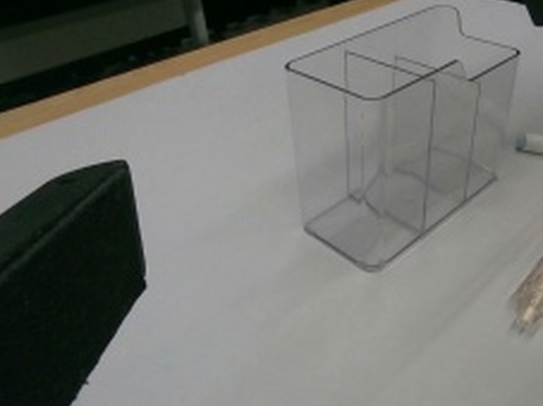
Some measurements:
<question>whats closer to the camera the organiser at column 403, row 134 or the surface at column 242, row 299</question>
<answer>The organiser at column 403, row 134</answer>
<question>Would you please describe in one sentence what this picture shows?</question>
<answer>An empty clear plastic organiser with dividers stands on a white surface with a wooden edge, with a dark object at the left and parts of two other items at the right edge.</answer>
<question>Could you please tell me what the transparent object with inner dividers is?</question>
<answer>A clear plastic desk organiser</answer>
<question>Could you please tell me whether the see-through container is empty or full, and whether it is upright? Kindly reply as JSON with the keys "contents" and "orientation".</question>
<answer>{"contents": "empty", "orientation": "upright"}</answer>
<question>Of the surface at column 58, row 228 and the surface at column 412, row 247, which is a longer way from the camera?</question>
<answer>The surface at column 412, row 247</answer>
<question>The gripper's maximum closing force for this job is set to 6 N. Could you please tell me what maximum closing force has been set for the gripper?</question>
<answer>6 N</answer>
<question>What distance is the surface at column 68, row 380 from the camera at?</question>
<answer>7.3 cm</answer>
